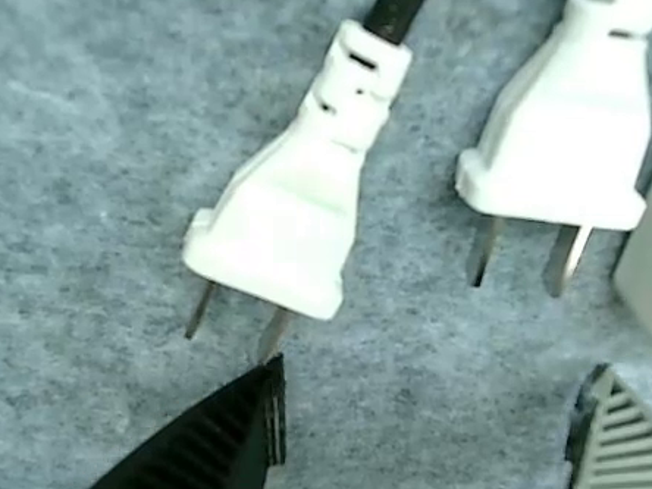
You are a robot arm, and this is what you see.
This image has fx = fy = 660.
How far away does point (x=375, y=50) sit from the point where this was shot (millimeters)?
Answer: It's roughly 82 millimeters from the lens.
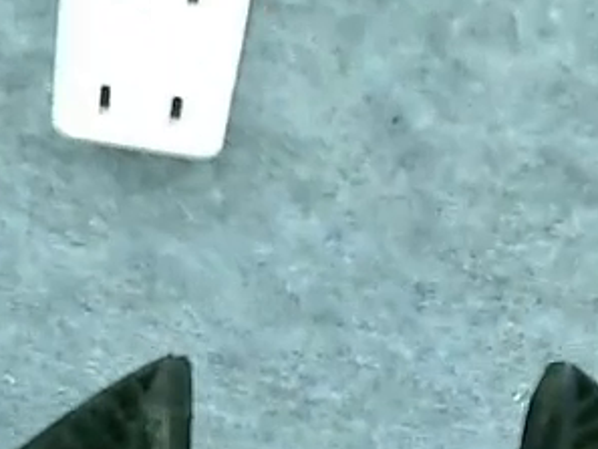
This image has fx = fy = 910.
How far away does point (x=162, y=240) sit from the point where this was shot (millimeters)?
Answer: It's roughly 189 millimeters from the lens.
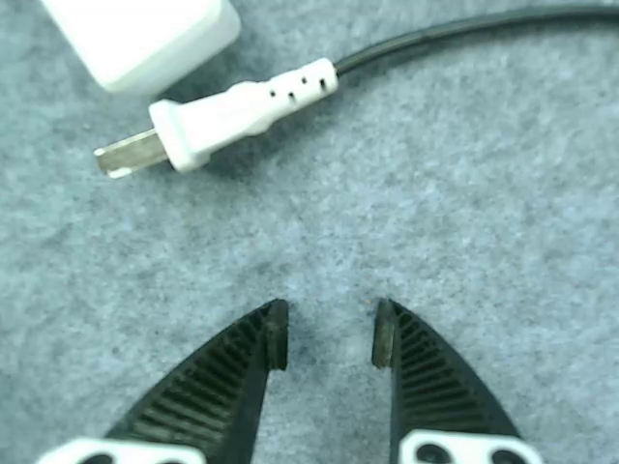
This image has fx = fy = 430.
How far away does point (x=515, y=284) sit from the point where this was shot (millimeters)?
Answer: It's roughly 119 millimeters from the lens.
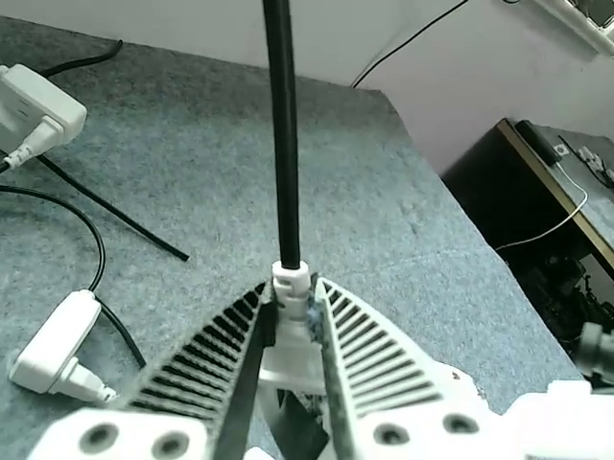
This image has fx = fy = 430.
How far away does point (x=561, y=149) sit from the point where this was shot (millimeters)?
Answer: It's roughly 1113 millimeters from the lens.
